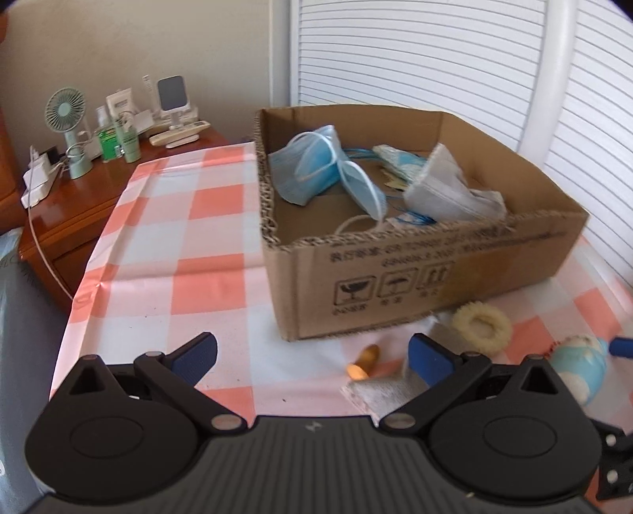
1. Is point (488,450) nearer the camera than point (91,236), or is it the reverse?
point (488,450)
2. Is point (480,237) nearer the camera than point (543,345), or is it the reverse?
point (480,237)
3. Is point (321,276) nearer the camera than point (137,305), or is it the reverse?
point (321,276)
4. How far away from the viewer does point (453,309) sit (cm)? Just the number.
18.5
